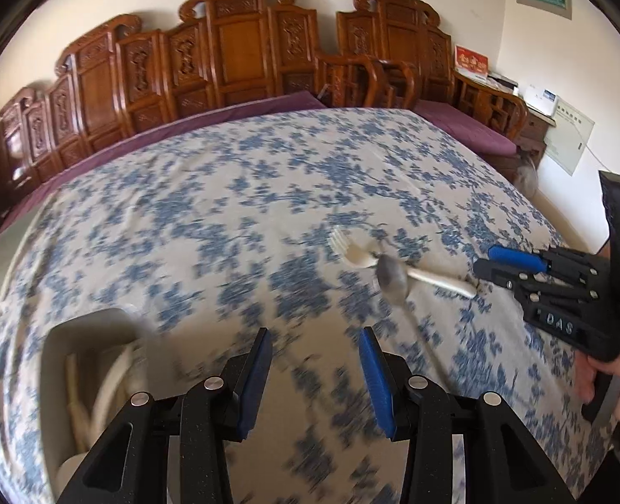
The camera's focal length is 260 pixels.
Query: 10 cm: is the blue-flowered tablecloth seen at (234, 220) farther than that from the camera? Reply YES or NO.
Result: YES.
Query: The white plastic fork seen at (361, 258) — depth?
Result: 23.6 cm.
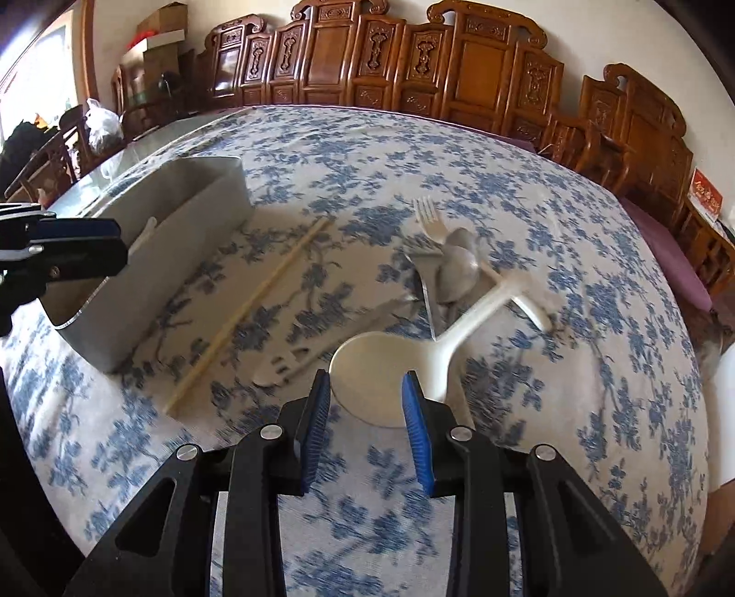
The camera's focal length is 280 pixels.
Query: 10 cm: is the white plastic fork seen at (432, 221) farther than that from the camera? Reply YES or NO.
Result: YES.
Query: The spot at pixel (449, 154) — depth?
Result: 37.4 cm.
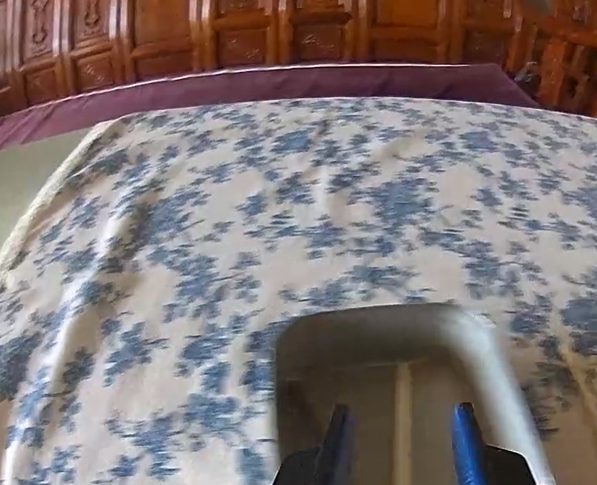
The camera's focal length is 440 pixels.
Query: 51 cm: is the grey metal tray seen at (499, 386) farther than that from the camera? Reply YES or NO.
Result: NO.
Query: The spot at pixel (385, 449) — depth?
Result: 22.4 cm.
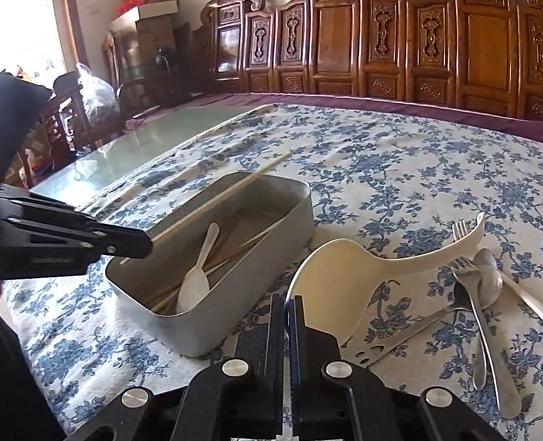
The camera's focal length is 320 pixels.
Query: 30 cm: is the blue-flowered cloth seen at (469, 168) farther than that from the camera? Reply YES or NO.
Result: YES.
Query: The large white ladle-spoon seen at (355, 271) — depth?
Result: 15.6 cm.
